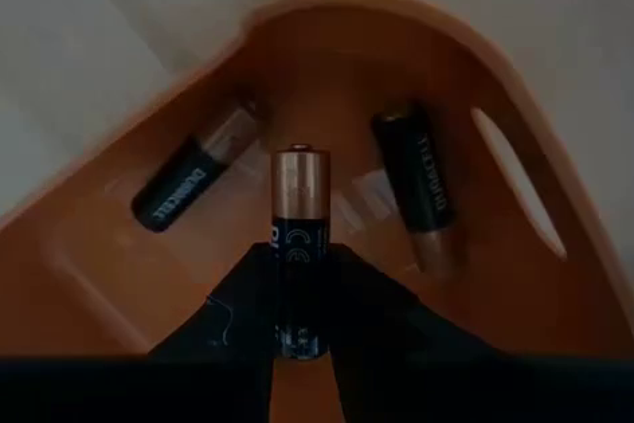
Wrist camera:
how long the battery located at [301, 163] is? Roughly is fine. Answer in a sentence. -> I make the battery located at [301, 163] about 5 cm.
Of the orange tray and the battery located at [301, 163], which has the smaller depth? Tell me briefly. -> Should be the battery.
